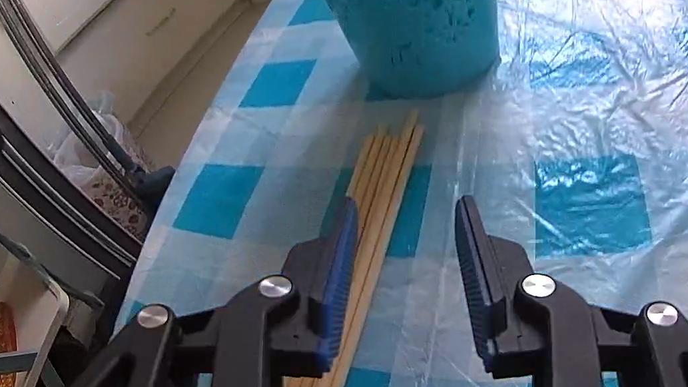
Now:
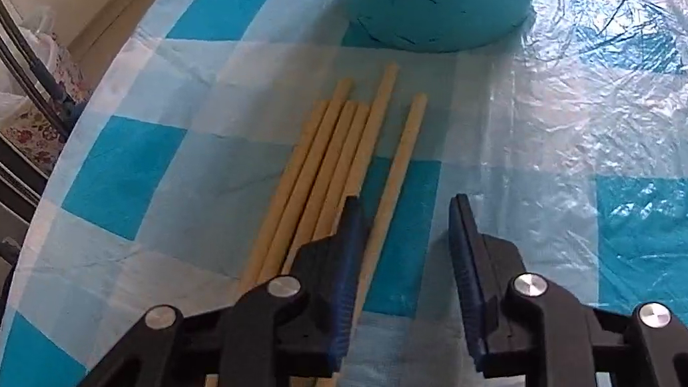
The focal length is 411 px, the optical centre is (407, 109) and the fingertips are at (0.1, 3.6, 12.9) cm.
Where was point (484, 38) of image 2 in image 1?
[458, 82]
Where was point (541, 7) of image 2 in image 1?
[504, 53]
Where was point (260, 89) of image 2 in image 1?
[313, 136]
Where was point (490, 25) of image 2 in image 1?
[460, 73]
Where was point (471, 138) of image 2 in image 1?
[451, 149]
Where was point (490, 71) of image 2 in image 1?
[465, 105]
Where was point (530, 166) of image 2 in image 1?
[489, 161]
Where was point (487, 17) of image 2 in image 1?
[457, 68]
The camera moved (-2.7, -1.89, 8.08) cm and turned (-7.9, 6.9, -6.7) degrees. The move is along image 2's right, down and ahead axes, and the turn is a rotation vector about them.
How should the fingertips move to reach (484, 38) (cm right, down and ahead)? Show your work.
Same point in image 1: (458, 82)
Lens distortion: small
Corrected for the turn = (458, 82) rotated by (7.9, -6.9, 6.7) degrees = (415, 28)
Disparity in x = 415 − 484 = -69 px
Pixels from centre = 415 − 407 = 8 px
Depth = (focal length × move right − pixels from centre × move ahead) ÷ disparity = (411 × (-2.7) − 8 × 8.08) ÷ (-69) = (-1109.7 − 64.64) ÷ (-69) = -1174.34 ÷ (-69) = 17.0 cm
Right of the camera = (x − centre x) × depth ÷ focal length = (484 − 407) × 17.0 ÷ 411 = 3.2 cm
Down from the camera = (y − centre y) × depth ÷ focal length = (38 − 109) × 17.0 ÷ 411 = -2.9 cm
Offset = (right, down, depth) − fingertips = (3.2, -2.9, 17.0) − (0.1, 3.6, 12.9) = (3.1, -6.5, 4.1) cm
If I closed now, would that point be between the fingertips? no
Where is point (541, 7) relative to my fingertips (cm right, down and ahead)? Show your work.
Same point in image 1: (504, 53)
Lens distortion: small
Corrected for the turn = (504, 53) rotated by (7.9, -6.9, 6.7) degrees = (464, 5)
Disparity in x = 464 − 541 = -77 px
Pixels from centre = 464 − 407 = 57 px
Depth = (focal length × move right − pixels from centre × move ahead) ÷ disparity = (411 × (-2.7) − 57 × 8.08) ÷ (-77) = (-1109.7 − 460.56) ÷ (-77) = -1570.26 ÷ (-77) = 20.4 cm
Right of the camera ≈ 7.1 cm
Down from the camera ≈ -5.4 cm
Offset = (right, down, depth) − fingertips = (7.1, -5.4, 20.4) − (0.1, 3.6, 12.9) = (7.0, -9.0, 7.5) cm
If I closed now, would that point be between the fingertips? no
